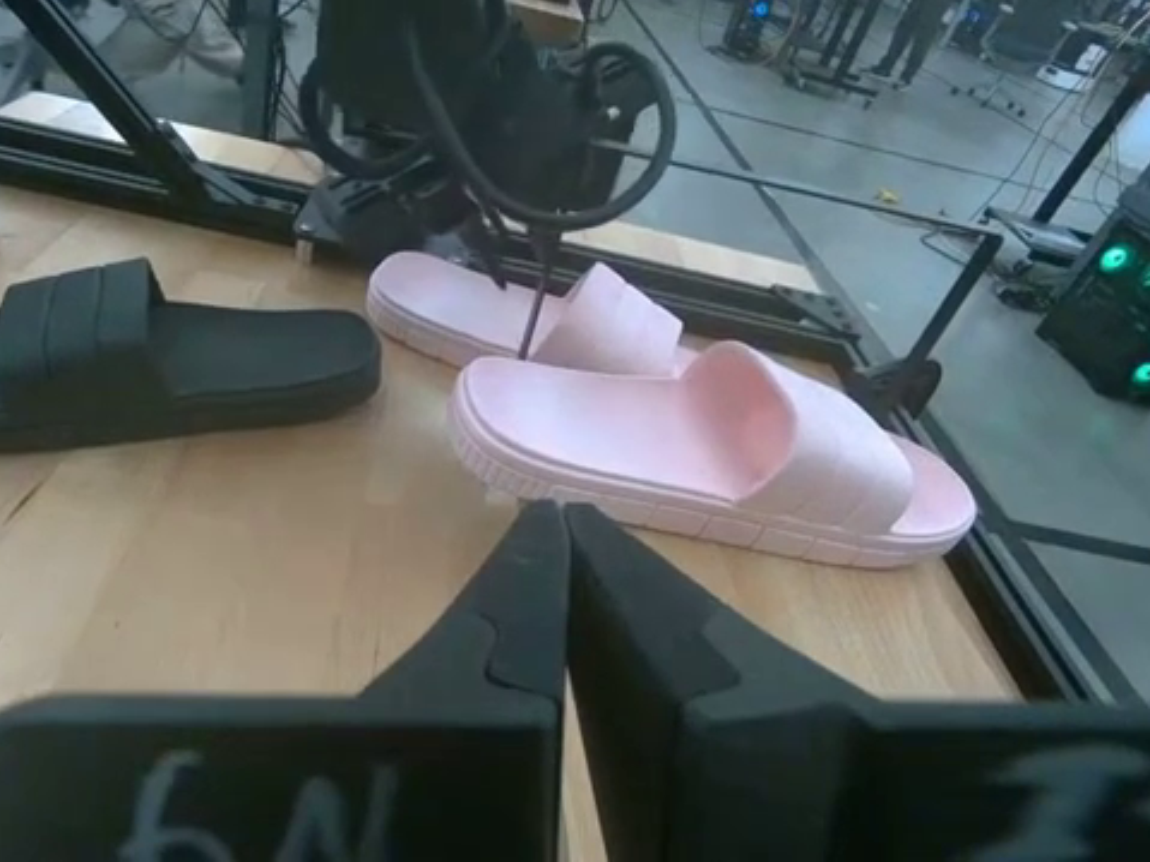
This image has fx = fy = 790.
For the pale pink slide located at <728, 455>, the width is 3.6 inches.
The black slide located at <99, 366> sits 13.9 inches from the camera.
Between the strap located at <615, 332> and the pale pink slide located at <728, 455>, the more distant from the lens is the strap.
